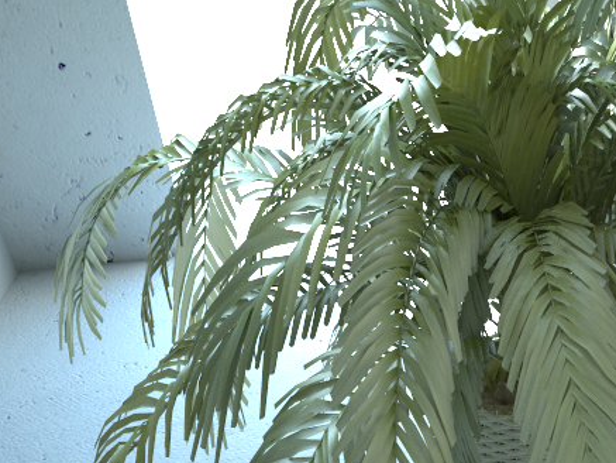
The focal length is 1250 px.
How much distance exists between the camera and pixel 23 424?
2301 mm

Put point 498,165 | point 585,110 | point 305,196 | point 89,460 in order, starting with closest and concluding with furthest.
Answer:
1. point 305,196
2. point 498,165
3. point 585,110
4. point 89,460

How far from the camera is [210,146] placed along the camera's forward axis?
1.39 meters

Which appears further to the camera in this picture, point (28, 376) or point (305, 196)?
point (28, 376)

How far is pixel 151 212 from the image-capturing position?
300cm

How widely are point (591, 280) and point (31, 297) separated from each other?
1.97 metres

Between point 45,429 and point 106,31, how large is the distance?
2.57 feet

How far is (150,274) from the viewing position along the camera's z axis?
144 centimetres

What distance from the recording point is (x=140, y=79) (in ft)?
8.63

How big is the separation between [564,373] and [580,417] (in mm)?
43

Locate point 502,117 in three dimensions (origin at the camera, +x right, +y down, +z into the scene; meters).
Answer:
(0.22, -0.13, 1.40)

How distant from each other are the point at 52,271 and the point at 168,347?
67cm

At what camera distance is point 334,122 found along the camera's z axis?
164 cm

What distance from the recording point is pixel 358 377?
3.83ft

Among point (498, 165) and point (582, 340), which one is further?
point (498, 165)

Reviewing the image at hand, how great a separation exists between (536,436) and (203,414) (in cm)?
35

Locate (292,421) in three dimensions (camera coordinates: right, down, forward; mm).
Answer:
(-13, 179, 1212)

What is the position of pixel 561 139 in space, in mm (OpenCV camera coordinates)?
(315, -114, 1532)

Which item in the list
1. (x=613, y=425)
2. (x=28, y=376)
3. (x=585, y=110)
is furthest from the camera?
(x=28, y=376)

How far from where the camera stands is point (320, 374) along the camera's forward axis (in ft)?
4.06

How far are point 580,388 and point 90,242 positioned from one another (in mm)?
828

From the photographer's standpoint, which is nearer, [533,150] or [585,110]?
[533,150]

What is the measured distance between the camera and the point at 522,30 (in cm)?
139
